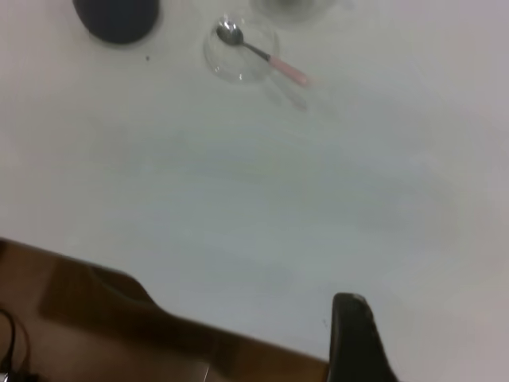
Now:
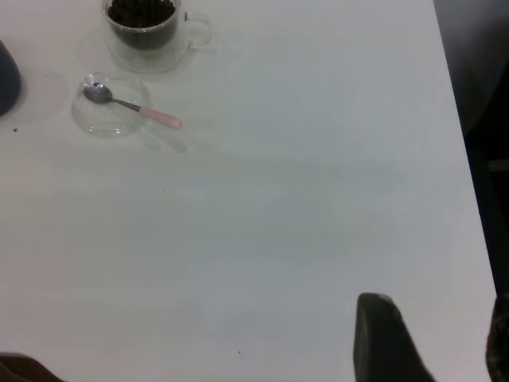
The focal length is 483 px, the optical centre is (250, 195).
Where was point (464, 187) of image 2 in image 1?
out of view
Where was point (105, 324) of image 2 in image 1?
[201, 263]
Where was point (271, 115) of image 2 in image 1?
[402, 88]
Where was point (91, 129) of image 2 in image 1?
[217, 70]
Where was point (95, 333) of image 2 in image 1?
[190, 269]
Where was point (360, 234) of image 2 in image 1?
[471, 234]
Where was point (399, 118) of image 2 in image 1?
out of view
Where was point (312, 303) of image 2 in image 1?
[404, 293]
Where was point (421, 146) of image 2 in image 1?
out of view
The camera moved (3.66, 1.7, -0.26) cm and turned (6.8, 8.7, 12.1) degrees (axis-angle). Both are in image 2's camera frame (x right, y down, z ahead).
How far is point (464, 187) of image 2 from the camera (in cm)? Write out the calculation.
Match in image 1: out of view, so can't triangulate
Estimated depth ~ 52.7 cm
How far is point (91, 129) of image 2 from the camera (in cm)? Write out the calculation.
Match in image 1: (217, 70)
Lens distortion: small
With the camera's turn undone = (217, 70) rotated by (-6.8, -8.7, -12.1) degrees = (124, 144)
Shift in x = 124 - 91 = 33 px
Pixels from centre = 124 - 250 = -126 px
Depth = (focal length * move right - pixels from centre * move ahead) / shift = (483 * 3.66 - (-126) * (-0.26)) / 33 = (1767.78 - 32.76) / 33 = 1735.02 / 33 = 52.6 cm
